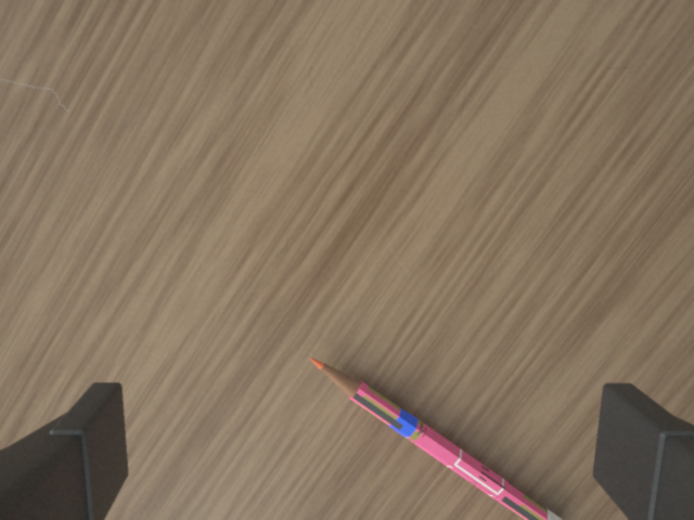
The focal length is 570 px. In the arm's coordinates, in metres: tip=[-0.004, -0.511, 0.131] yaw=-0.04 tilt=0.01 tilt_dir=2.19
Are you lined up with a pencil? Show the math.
Pencil: pixel (437, 445)
Spot straight below the gripper: (342, 318)
Offset right in the picture: about 0.031 m
Offset up in the picture: about -0.041 m
Picture right, in the arm's axes = (cos(yaw), sin(yaw)) = (cos(-0.04), sin(-0.04)) = (0.999, -0.040)
Picture up, in the arm's axes = (-sin(yaw), cos(yaw)) = (0.040, 0.999)
Move = offset right * picture right + offset up * picture up = 0.031 * (0.999, -0.040) + (-0.041) * (0.040, 0.999) = (0.029, -0.042) m
New position = tip + move = (-0.004, -0.511) + (0.029, -0.042) = (0.025, -0.553) m
Distance to move = sqrt(0.029^2 + (-0.042)^2) = 0.051 m
Lined up (within 0.02 m)? 0.051 >= 0.02, so no
